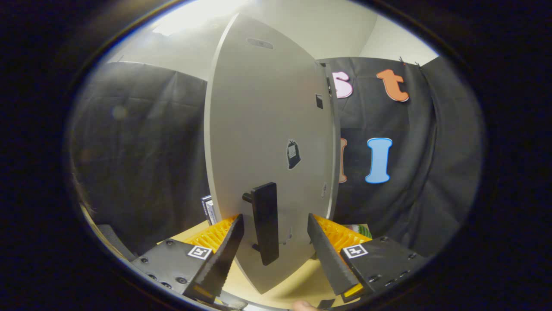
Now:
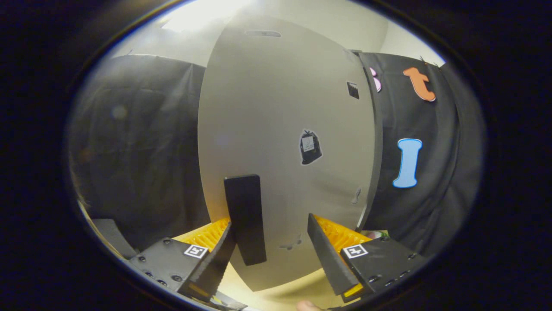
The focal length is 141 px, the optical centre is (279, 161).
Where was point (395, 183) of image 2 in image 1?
[367, 179]
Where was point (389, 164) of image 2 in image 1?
[359, 162]
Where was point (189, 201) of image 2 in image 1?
[177, 204]
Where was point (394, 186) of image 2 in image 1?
[366, 182]
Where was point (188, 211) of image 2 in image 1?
[177, 214]
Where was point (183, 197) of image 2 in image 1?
[172, 201]
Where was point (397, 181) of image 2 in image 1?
[369, 177]
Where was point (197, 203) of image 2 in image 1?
[185, 206]
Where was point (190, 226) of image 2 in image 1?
[179, 229]
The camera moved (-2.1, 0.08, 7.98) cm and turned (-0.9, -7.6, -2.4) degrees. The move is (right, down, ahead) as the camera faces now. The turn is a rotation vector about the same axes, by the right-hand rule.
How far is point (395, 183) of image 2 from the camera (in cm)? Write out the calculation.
Same point in image 1: (367, 179)
Lens distortion: too large to triangulate
Depth ≈ 59.2 cm
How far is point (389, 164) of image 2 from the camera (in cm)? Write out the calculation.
Same point in image 1: (359, 162)
Lens distortion: too large to triangulate
Depth ≈ 60.5 cm
